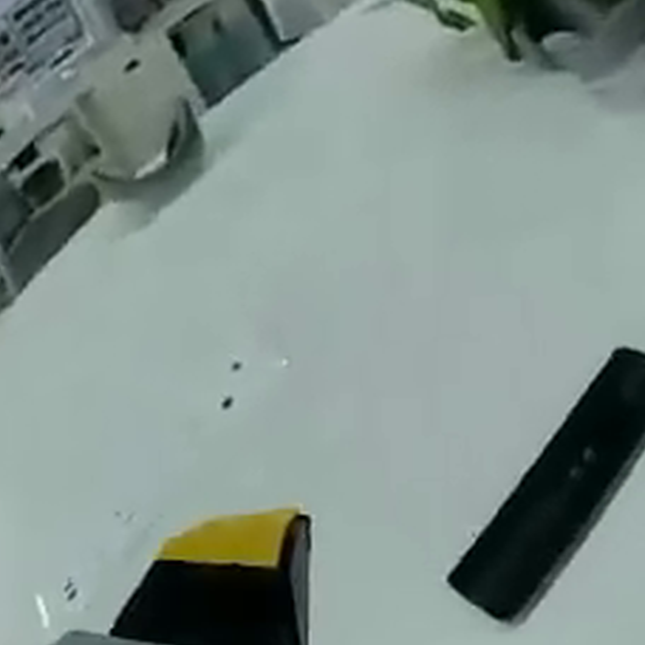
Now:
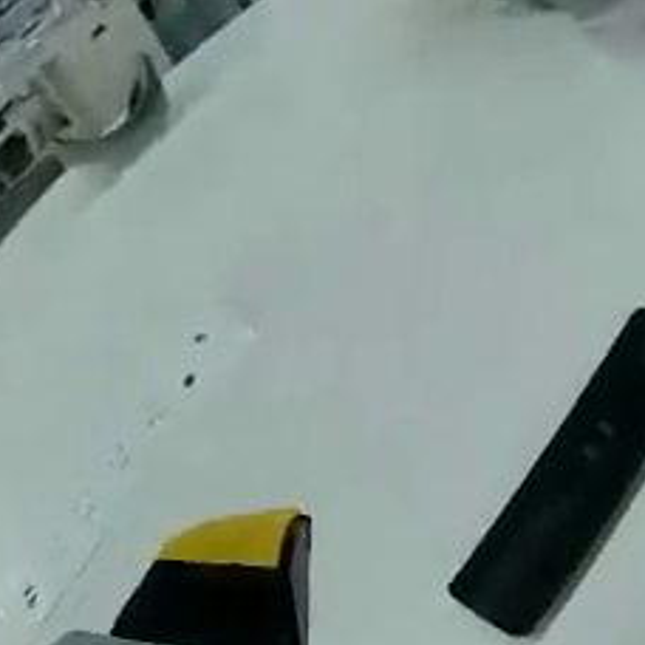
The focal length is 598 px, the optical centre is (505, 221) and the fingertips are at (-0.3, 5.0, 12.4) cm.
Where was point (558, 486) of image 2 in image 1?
[550, 488]
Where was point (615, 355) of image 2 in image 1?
[595, 388]
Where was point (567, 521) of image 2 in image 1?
[557, 518]
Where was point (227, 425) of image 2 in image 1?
[257, 444]
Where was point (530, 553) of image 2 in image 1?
[526, 545]
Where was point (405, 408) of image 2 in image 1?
[415, 430]
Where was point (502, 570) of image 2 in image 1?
[501, 561]
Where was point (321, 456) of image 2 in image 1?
[339, 473]
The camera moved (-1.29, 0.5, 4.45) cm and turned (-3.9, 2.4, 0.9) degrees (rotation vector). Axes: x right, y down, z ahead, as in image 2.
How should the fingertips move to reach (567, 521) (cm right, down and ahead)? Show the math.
Same point in image 1: (557, 518)
Lens distortion: too large to triangulate
Estimated depth: about 21.2 cm
Right of the camera: about 2.4 cm
Down from the camera: about 11.7 cm
From the fingertips = (right, down, depth) - fingertips = (2.4, 11.7, 21.2) - (-0.3, 5.0, 12.4) = (2.7, 6.7, 8.8) cm
Between the fingers? no
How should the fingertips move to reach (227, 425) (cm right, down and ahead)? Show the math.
Same point in image 1: (257, 444)
Lens distortion: too large to triangulate
Estimated depth: about 30.5 cm
Right of the camera: about -16.1 cm
Down from the camera: about 11.8 cm
From the fingertips = (right, down, depth) - fingertips = (-16.1, 11.8, 30.5) - (-0.3, 5.0, 12.4) = (-15.8, 6.8, 18.1) cm
Between the fingers? no
